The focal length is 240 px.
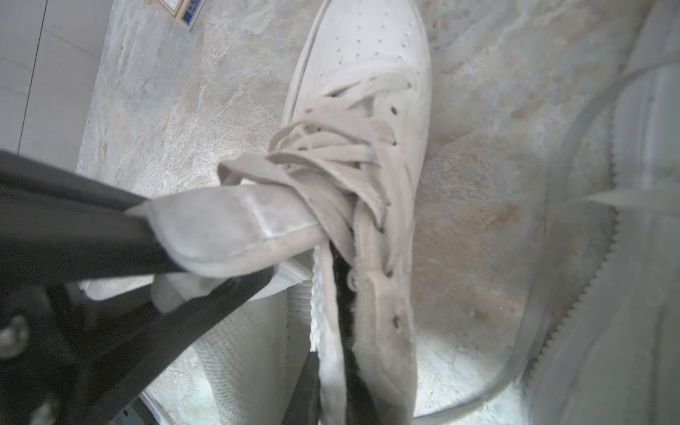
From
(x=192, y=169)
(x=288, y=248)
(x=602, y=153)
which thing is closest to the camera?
(x=288, y=248)

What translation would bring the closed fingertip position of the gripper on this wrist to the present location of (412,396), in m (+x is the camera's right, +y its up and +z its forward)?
(0.027, -0.003, -0.015)

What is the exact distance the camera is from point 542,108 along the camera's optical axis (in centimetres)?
14.5

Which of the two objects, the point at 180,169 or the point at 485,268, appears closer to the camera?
the point at 485,268

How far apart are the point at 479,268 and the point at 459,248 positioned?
17mm

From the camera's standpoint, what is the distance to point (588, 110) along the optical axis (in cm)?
13.6

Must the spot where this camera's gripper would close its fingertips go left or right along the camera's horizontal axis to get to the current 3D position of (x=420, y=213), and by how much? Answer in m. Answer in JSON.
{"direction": "right", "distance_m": 0.065}

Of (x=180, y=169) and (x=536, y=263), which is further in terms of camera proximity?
(x=180, y=169)

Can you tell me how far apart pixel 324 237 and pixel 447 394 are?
0.500ft

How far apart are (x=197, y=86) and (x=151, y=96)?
94 mm

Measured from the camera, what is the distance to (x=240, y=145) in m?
0.249

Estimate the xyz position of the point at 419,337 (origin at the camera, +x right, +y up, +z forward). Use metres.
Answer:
(0.064, -0.074, 0.169)

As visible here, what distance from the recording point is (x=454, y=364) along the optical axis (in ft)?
0.521

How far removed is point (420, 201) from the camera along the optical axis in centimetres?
17.2

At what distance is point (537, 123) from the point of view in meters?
0.146

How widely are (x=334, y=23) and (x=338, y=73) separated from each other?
54 mm

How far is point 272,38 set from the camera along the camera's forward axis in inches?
9.31

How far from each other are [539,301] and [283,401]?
16.2cm

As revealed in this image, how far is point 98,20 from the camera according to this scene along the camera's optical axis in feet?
1.311

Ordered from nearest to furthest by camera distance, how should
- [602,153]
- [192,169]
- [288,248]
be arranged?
[288,248] < [602,153] < [192,169]

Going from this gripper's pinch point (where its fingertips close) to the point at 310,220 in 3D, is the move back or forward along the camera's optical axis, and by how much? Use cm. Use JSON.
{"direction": "back", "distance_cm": 1.9}

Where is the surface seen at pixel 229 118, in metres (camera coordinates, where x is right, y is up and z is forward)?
(-0.108, 0.108, 0.258)

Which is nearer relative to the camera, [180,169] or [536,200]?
[536,200]

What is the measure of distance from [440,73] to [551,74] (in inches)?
2.47

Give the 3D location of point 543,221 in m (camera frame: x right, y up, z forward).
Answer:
(0.129, 0.002, 0.142)

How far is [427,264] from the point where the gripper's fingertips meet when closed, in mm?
104

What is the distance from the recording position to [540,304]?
0.141 meters
